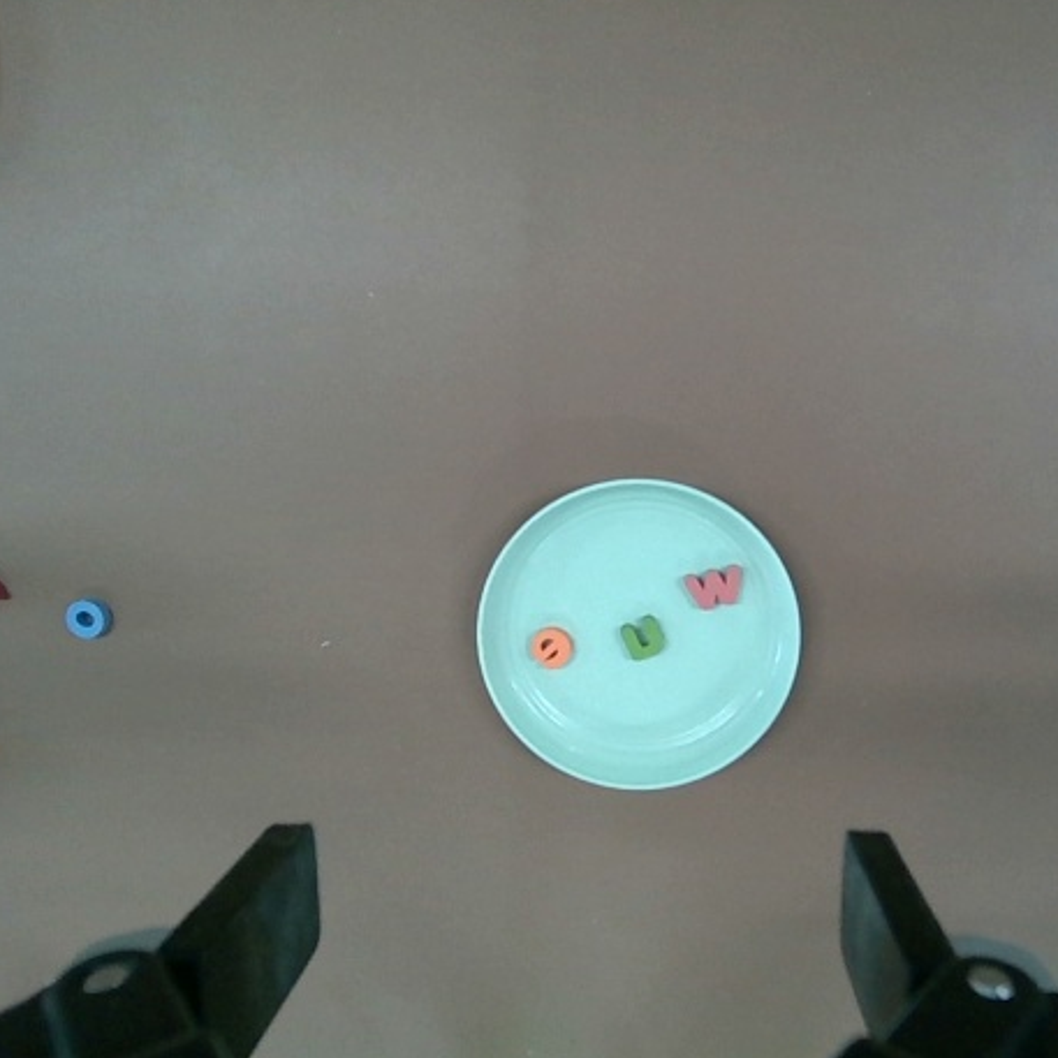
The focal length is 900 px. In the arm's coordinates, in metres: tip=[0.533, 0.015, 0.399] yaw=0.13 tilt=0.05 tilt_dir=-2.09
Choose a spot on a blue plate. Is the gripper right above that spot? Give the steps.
Blue plate: at (603, 561)
Going straight down, the gripper lands at: (640, 524)
Offset right in the image ≈ -0.024 m
Offset up in the image ≈ -0.023 m
Image right, in the arm's axes = (cos(yaw), sin(yaw)) = (cos(0.13), sin(0.13)) = (0.992, 0.130)
Image up, in the arm's axes = (-sin(yaw), cos(yaw)) = (-0.130, 0.992)
Move = offset right × image right + offset up × image up = -0.024 × (0.992, 0.130) + (-0.023) × (-0.130, 0.992) = (-0.021, -0.026) m
Goal = tip + move = (0.533, 0.015) + (-0.021, -0.026) = (0.512, -0.011) m
Distance to move = √((-0.021)² + (-0.026)²) = 0.033 m
Lined up (within 0.02 m)? 0.033 ≥ 0.02, so no
